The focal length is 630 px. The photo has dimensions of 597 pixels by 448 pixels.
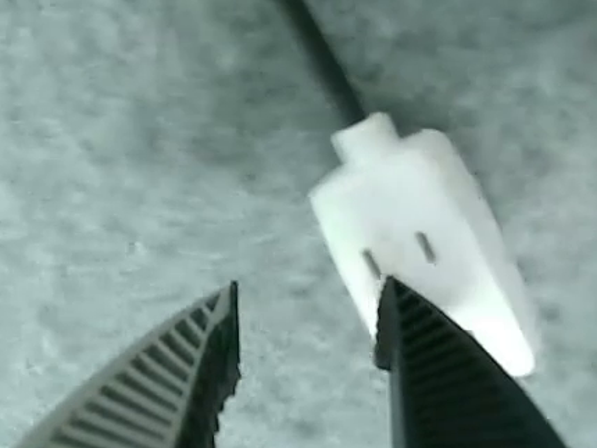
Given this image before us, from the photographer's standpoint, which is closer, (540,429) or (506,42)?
(540,429)

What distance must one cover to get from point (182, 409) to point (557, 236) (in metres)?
0.102

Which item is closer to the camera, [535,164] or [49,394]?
[535,164]

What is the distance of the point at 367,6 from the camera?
0.468ft

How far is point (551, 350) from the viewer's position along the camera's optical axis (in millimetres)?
164

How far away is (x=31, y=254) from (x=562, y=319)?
15.4cm

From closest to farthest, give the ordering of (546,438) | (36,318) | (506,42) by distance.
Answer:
(546,438), (506,42), (36,318)

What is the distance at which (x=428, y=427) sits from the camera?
3.47 inches

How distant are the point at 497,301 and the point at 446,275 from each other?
1.3cm

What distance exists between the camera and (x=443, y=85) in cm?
14.5

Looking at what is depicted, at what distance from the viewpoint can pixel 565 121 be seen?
14.2cm

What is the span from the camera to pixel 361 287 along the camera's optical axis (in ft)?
0.496

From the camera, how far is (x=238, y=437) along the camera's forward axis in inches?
7.92

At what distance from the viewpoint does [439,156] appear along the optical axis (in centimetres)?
13.9

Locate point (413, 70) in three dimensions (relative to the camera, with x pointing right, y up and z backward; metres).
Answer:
(0.027, 0.036, -0.146)

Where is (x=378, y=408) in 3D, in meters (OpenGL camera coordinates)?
(0.023, -0.053, -0.185)

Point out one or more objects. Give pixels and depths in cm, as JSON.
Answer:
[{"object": "grey carpet", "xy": [27, 72], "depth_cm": 17.3}, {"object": "white outlet socket", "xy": [421, 239], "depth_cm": 14.2}]

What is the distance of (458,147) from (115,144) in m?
0.093
